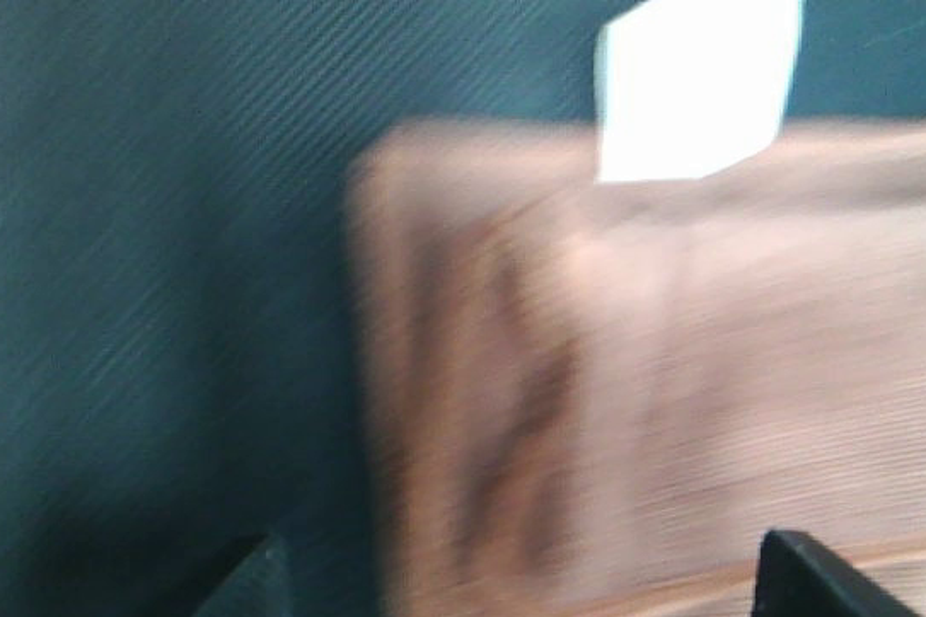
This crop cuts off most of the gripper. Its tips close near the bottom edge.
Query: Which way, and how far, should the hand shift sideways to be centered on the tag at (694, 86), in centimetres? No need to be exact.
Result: 3 cm right
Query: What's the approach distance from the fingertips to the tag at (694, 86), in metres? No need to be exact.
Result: 0.06 m
